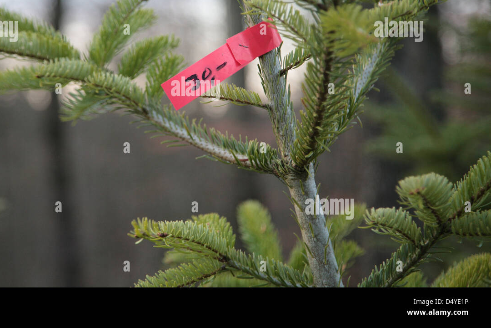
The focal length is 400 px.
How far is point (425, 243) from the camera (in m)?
0.334
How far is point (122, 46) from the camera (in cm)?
43.7
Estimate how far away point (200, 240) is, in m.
0.338
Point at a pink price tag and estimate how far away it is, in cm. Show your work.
Pixel: (221, 64)
Edge pixels: (169, 97), (275, 29)
Size in the image = √((275 - 169)² + (97 - 29)²) = 126 px
Physical size ≈ 11.1 cm
Distance from the camera = focal length × physical size / size in the image = 400 × 11.1 / 126 = 35.2 cm
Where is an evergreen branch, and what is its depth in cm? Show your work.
Pixel: (213, 249)
Edge pixels: (132, 221), (305, 284)
Size in the image = √((305 - 132)² + (284 - 221)²) = 184 px
Physical size ≈ 15.8 cm
Distance from the camera = focal length × physical size / size in the image = 400 × 15.8 / 184 = 34.3 cm
